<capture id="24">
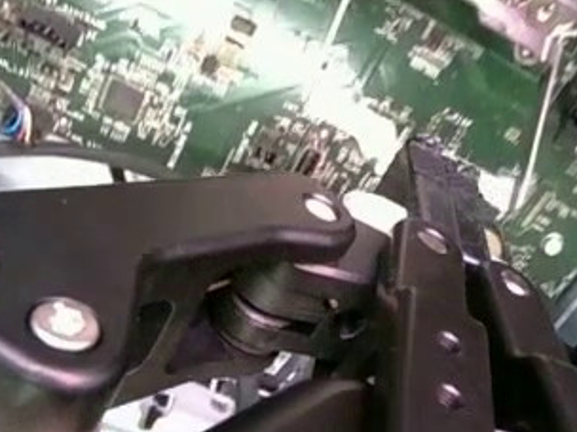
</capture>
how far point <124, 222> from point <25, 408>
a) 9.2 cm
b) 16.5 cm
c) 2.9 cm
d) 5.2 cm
c

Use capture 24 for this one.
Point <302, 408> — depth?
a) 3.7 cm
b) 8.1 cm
b

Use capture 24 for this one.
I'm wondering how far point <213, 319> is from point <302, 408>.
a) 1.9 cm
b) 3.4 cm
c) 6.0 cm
b

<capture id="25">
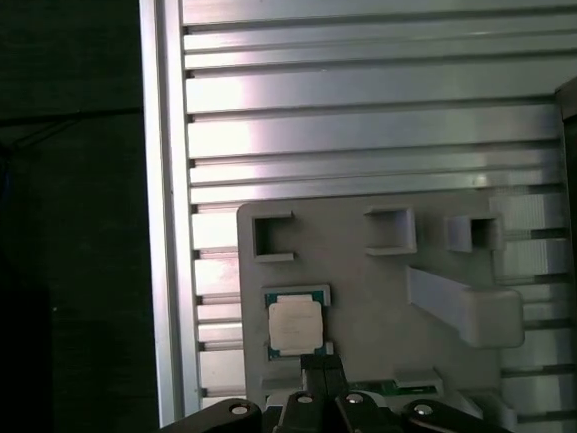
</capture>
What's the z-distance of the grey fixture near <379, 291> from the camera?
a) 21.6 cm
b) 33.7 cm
b

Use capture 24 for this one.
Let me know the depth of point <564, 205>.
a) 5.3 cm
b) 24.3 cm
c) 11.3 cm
b

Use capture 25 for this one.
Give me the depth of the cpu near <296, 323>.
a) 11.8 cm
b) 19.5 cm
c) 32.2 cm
c

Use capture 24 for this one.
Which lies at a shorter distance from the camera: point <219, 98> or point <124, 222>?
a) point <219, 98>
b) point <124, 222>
b

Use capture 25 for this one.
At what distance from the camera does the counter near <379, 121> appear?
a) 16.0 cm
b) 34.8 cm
b

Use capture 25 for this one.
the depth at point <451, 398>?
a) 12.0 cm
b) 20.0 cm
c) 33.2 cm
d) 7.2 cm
c

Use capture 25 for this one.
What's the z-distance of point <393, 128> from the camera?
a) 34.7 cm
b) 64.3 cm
a

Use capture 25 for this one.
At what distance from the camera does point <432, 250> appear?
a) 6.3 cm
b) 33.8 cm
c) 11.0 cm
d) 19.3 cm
b

